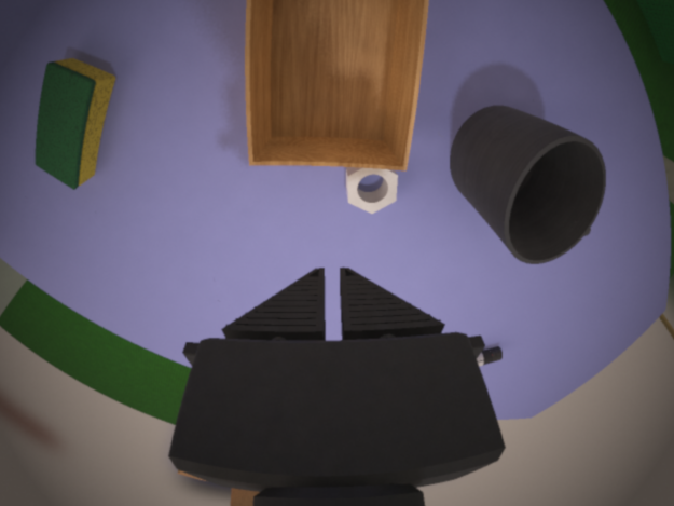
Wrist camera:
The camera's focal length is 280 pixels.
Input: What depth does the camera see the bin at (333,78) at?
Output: ~14 cm.
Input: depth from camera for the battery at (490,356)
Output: ~33 cm.
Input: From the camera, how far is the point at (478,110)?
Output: ~16 cm.
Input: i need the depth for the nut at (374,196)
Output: ~19 cm.
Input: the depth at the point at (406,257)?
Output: ~23 cm.
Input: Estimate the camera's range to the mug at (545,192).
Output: ~17 cm.
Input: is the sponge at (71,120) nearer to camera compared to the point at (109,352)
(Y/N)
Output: Y.
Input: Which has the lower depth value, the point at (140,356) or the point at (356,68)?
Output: The point at (356,68).
